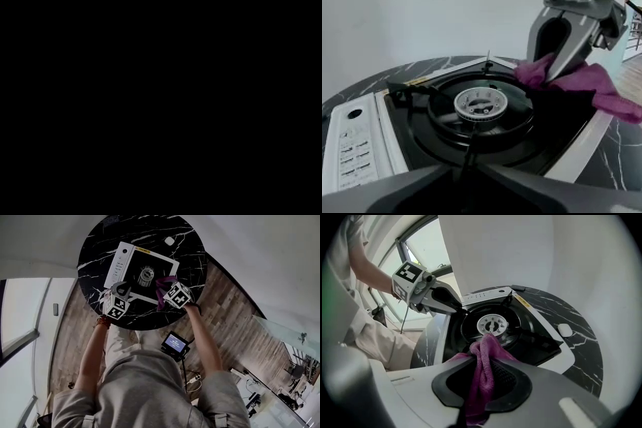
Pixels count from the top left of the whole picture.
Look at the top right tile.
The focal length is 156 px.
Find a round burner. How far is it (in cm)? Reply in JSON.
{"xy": [480, 103], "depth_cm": 20.6}
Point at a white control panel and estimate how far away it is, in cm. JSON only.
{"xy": [355, 146], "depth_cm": 14.0}
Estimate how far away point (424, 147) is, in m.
0.141
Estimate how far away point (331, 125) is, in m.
0.175
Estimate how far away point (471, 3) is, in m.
0.761
